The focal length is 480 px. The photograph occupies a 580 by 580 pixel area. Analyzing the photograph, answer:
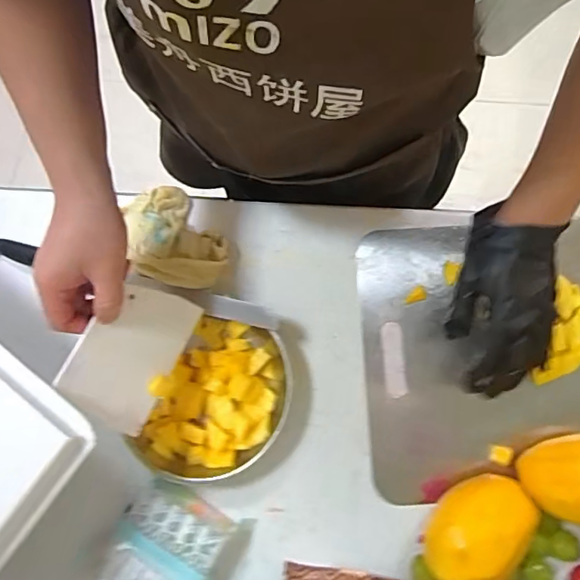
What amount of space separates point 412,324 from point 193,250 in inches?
10.24

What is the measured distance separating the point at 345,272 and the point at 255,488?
0.25m

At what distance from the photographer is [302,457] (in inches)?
21.28

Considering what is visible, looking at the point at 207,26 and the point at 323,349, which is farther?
the point at 323,349

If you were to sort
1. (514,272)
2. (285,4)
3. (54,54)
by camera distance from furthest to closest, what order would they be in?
(514,272) > (54,54) > (285,4)

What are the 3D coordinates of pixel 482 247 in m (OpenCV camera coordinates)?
(0.184, -0.041, 0.447)

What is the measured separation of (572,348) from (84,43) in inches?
21.88

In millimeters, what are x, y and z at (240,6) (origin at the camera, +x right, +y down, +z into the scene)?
(-27, -158, 257)

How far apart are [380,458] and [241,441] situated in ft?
0.49

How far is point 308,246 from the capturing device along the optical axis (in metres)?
0.57

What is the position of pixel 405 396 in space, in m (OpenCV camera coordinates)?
(0.129, 0.115, 0.537)

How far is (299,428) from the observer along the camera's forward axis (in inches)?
21.48

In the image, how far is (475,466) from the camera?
511 mm

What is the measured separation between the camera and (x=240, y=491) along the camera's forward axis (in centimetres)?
54.0

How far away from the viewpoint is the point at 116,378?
1.585 ft

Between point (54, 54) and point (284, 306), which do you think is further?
point (284, 306)

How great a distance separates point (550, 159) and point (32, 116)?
44.1 centimetres

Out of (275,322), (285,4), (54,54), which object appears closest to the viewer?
(285,4)

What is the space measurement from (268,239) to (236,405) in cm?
19.0

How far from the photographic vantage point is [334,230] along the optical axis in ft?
1.89

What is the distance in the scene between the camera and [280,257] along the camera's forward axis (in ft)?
1.88

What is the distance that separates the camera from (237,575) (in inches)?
20.96

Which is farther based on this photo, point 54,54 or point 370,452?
point 370,452
